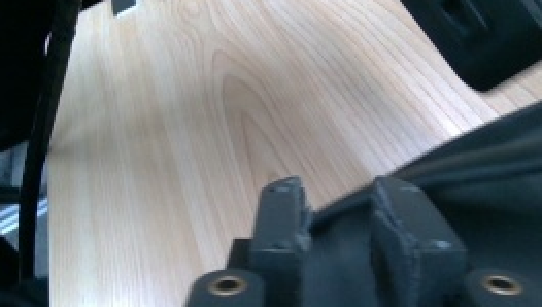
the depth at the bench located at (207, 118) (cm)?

27.0cm.

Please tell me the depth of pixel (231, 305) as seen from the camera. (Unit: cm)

6.6cm.

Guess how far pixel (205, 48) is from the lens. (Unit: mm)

315mm.

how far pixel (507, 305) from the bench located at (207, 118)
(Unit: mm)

224mm.

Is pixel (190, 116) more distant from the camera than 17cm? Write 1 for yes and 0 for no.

1

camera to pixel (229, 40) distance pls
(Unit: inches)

12.2in.

